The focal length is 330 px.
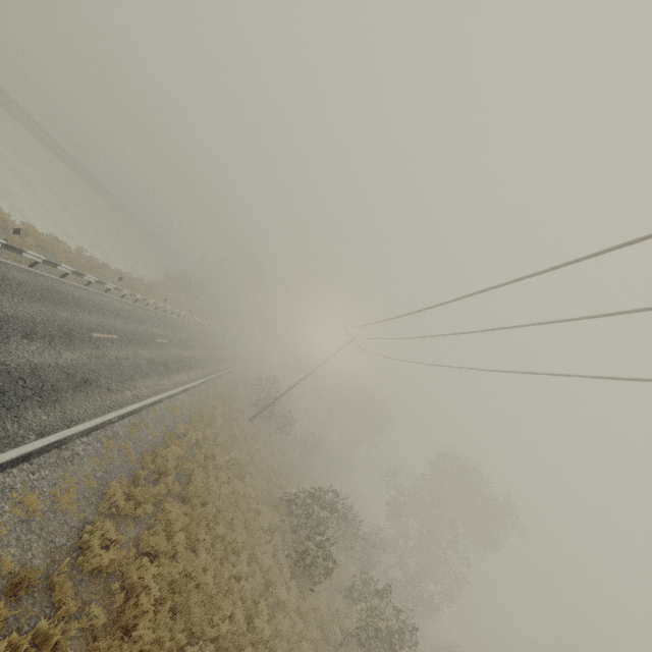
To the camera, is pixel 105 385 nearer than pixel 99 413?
No

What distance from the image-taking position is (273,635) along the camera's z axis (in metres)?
10.2

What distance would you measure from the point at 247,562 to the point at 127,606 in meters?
5.62

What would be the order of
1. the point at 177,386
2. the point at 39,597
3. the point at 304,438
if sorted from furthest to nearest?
the point at 304,438 > the point at 177,386 > the point at 39,597

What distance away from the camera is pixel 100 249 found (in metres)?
29.2

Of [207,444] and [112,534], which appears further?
[207,444]

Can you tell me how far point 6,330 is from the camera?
939cm

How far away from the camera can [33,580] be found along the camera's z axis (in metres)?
5.45

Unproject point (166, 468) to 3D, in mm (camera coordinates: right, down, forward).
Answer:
(-5605, 4996, 11461)

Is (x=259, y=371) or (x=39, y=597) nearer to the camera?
(x=39, y=597)

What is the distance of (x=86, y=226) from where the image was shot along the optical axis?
30.8 meters

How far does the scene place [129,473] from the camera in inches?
399

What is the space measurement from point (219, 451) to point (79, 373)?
7.89 metres

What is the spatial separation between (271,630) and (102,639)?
582 centimetres

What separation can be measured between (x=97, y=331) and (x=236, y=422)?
12447 mm

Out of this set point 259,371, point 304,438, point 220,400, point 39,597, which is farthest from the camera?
point 259,371

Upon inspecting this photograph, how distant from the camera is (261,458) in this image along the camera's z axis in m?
23.4

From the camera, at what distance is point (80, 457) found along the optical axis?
884cm
